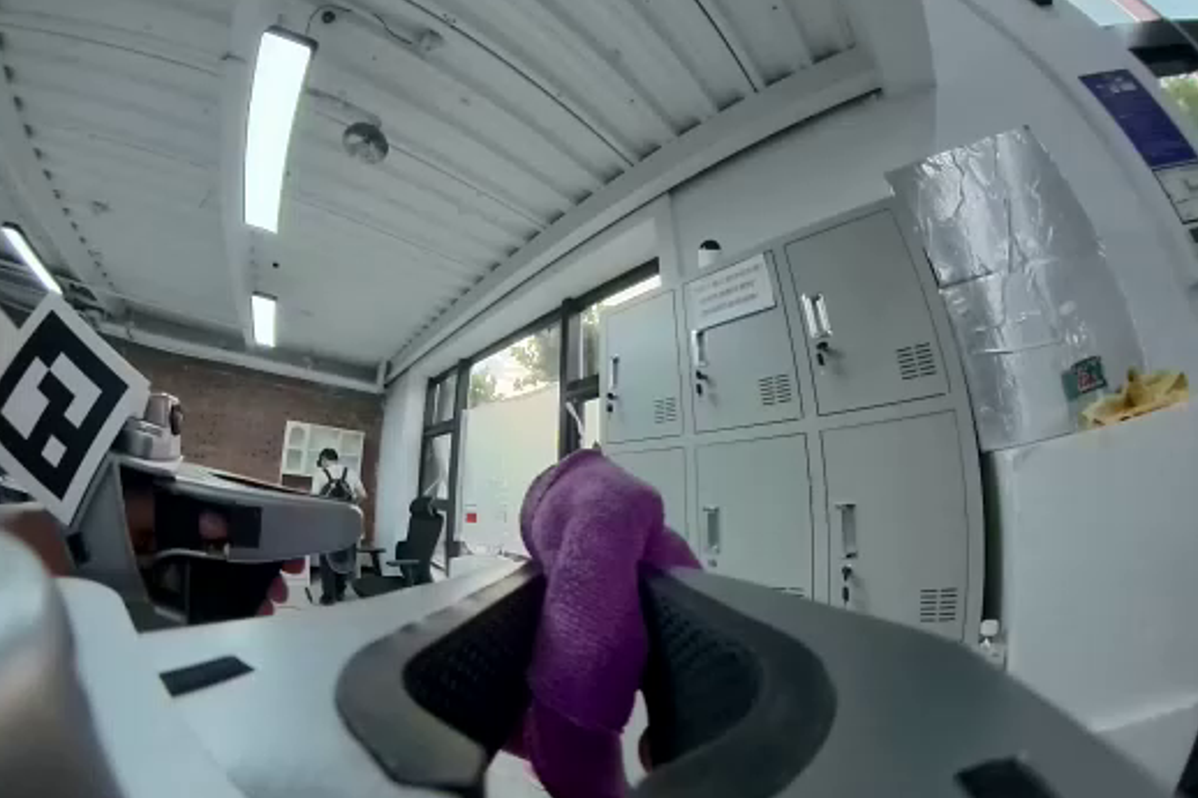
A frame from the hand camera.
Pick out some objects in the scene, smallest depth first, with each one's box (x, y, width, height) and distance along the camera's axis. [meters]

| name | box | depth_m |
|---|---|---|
| grey metal locker | [786, 210, 162, 204] | 0.589 |
| white cabinet | [592, 206, 391, 435] | 0.673 |
| grey metal locker | [696, 435, 118, 162] | 0.702 |
| grey metal locker | [687, 303, 113, 130] | 0.780 |
| grey metal locker | [608, 449, 84, 92] | 0.870 |
| grey metal locker | [601, 291, 81, 153] | 0.974 |
| black office chair | [352, 495, 92, 102] | 2.450 |
| white cabinet | [280, 421, 85, 65] | 3.472 |

